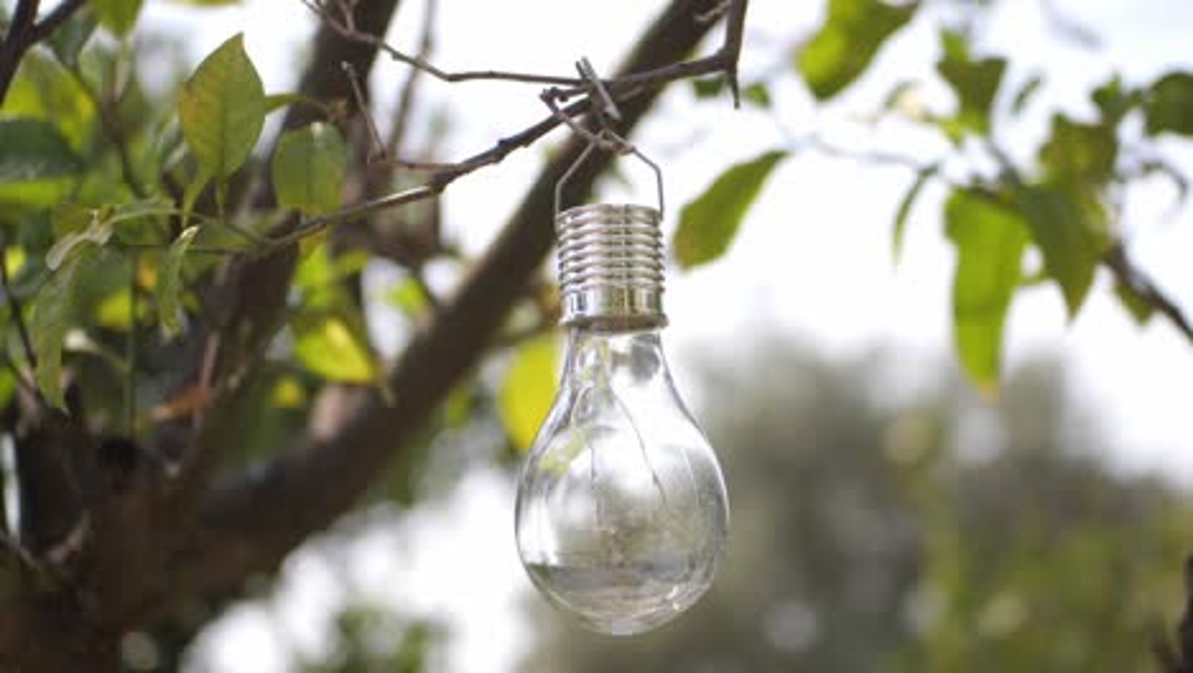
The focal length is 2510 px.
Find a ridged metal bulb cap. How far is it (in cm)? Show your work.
Pixel: (610, 266)
Edge pixels: (600, 205), (623, 330)
Size in the image = sqrt((623 - 600)^2 + (330 - 205)^2) = 127 px
Real size ≈ 4.3 cm
Depth = focal length * real size / size in the image = 2510 * 4.3 / 127 = 85.0 cm
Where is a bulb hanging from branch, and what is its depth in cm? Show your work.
Pixel: (618, 442)
Edge pixels: (592, 146), (628, 630)
Size in the image = sqrt((628 - 592)^2 + (630 - 146)^2) = 485 px
Real size ≈ 16.3 cm
Depth = focal length * real size / size in the image = 2510 * 16.3 / 485 = 84.4 cm
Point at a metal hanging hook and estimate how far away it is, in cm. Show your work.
Pixel: (615, 149)
Edge pixels: (564, 172), (656, 164)
Size in the image = sqrt((656 - 564)^2 + (172 - 164)^2) = 92 px
Real size ≈ 3.0 cm
Depth = focal length * real size / size in the image = 2510 * 3.0 / 92 = 81.8 cm
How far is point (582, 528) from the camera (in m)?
0.828
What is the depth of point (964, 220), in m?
1.256
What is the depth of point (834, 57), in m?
1.193
